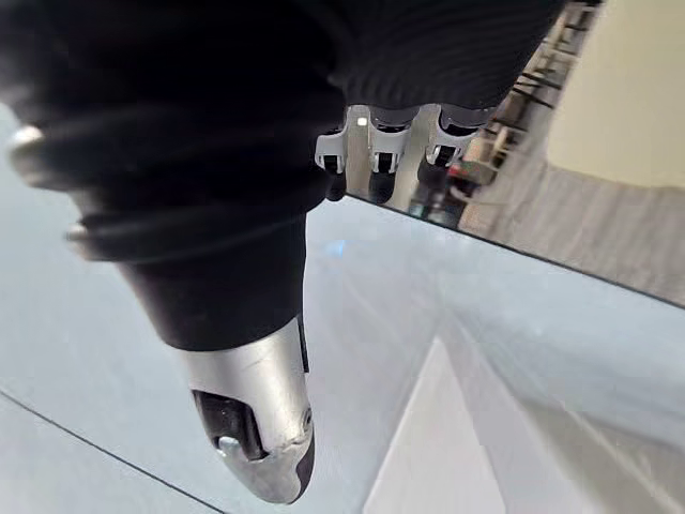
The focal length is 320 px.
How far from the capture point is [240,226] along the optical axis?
0.050 meters

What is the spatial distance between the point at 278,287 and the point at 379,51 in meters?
0.049

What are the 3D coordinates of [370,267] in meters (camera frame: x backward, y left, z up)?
(-0.514, -0.058, 0.004)

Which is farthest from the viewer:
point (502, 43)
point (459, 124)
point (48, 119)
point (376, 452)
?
point (376, 452)

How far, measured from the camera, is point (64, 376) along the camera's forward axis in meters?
0.569

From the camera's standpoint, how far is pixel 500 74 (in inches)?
2.84

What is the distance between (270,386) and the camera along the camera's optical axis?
6.7cm

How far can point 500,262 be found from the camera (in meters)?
0.464

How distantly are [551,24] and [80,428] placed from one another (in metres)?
0.773

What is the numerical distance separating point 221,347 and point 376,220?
0.463 metres

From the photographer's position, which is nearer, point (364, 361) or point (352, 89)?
point (352, 89)

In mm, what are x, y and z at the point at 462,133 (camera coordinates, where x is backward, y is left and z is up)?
(-137, -54, 57)

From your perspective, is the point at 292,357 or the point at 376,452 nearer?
the point at 292,357

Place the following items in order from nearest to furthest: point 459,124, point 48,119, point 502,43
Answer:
point 48,119
point 502,43
point 459,124

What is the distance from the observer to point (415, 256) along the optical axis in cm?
49.4

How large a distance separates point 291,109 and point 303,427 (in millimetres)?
67

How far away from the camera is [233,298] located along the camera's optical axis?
57 millimetres

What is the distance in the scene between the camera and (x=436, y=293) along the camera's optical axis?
1.604ft

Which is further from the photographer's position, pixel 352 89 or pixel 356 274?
pixel 356 274

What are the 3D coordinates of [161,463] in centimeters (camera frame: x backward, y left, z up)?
(-53.4, 28.7, -32.0)

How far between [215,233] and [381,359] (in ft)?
1.606

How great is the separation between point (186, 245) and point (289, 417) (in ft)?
0.147

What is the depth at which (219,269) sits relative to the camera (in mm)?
53
